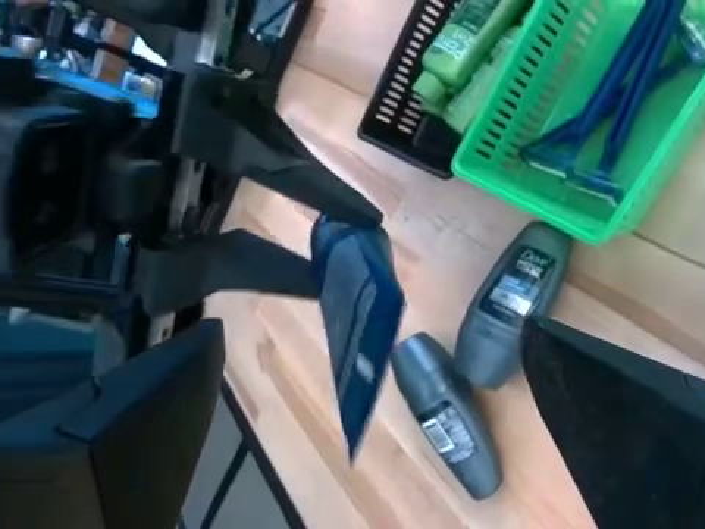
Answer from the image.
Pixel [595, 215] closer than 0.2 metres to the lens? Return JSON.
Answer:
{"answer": false}
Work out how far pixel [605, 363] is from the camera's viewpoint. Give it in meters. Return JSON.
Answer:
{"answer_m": 0.081}
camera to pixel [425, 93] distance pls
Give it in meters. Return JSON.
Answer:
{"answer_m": 0.360}
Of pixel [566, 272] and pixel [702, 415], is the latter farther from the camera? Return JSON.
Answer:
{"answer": false}
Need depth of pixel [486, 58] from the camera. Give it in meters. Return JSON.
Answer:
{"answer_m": 0.346}
